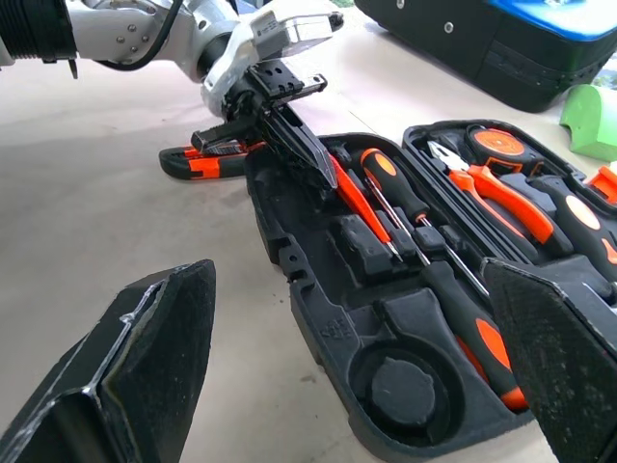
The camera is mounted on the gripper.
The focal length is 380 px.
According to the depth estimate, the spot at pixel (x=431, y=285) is 237 mm from the camera.
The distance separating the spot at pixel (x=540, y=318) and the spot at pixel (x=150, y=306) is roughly 76 mm.
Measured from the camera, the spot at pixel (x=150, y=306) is 69 mm away.
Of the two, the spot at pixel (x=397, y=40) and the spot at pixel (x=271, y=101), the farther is the spot at pixel (x=397, y=40).
